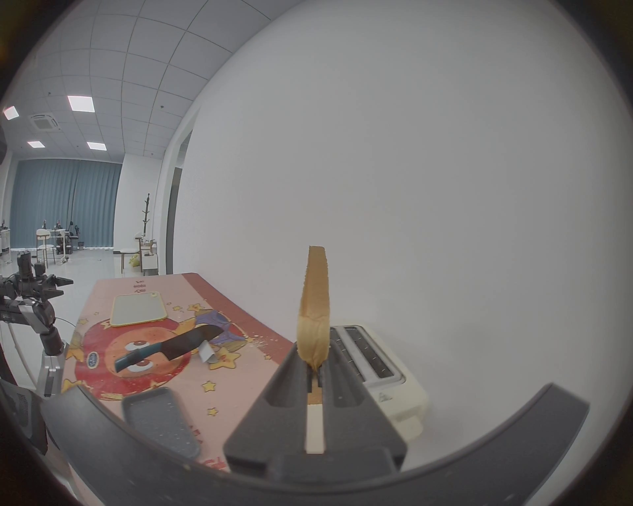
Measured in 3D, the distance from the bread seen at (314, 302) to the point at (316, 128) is 499 mm.
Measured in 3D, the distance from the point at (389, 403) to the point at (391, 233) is 277 mm.
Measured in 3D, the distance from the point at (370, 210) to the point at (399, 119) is 217 mm.
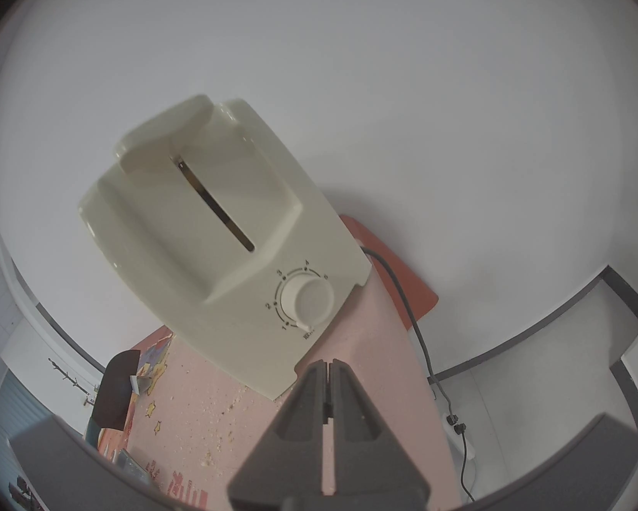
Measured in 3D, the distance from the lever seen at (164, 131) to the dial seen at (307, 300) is 118 mm.
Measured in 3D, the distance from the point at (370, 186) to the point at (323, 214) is 181 mm.
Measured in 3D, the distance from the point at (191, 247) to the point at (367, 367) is 115 mm.
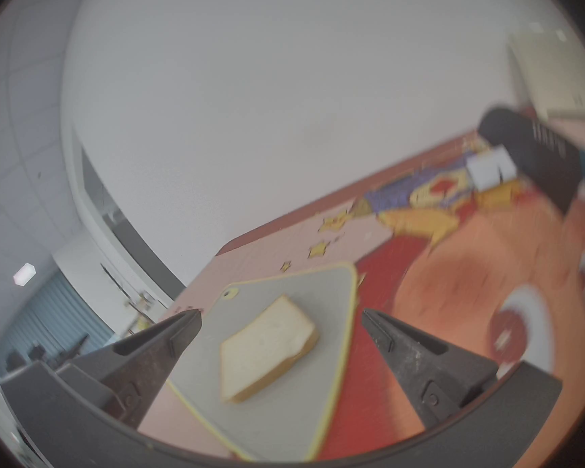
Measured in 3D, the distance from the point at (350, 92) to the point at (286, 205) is 331 mm.
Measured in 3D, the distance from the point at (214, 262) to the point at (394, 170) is 584 mm.
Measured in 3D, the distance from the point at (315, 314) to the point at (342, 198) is 274 mm.
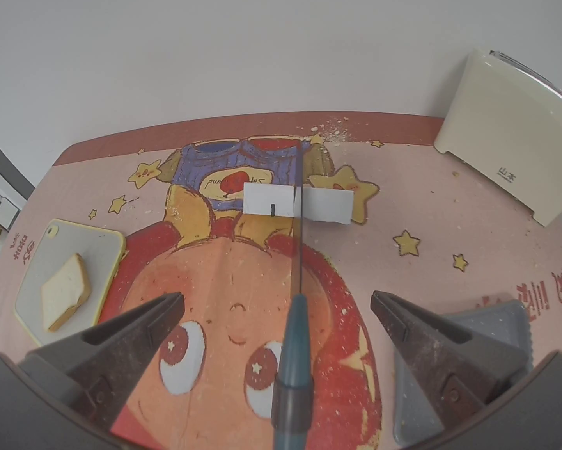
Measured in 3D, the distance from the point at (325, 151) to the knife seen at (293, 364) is 251 mm.
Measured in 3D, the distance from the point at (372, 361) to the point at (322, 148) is 256 mm.
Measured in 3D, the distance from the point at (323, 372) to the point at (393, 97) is 396 mm.
